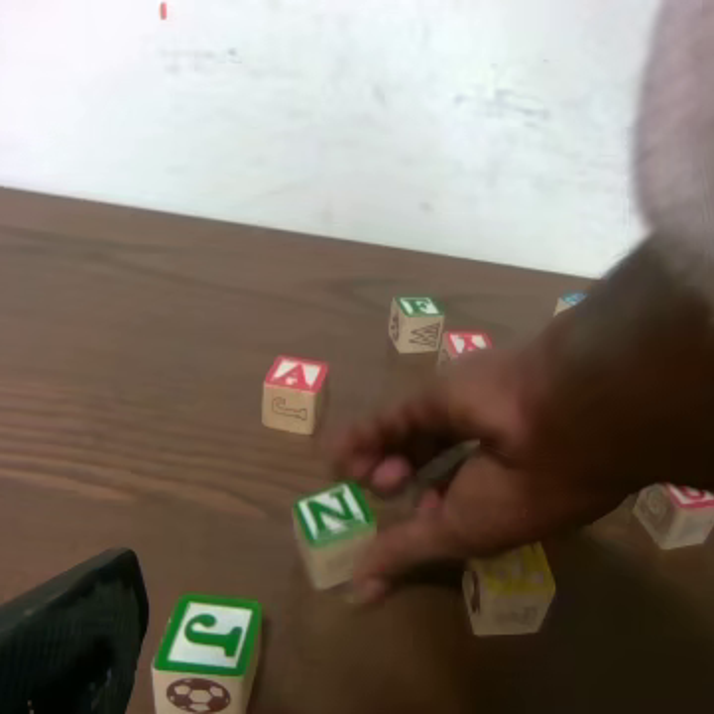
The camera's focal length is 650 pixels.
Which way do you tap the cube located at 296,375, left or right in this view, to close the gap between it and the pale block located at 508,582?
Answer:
right
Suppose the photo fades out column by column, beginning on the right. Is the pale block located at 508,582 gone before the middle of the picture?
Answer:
yes
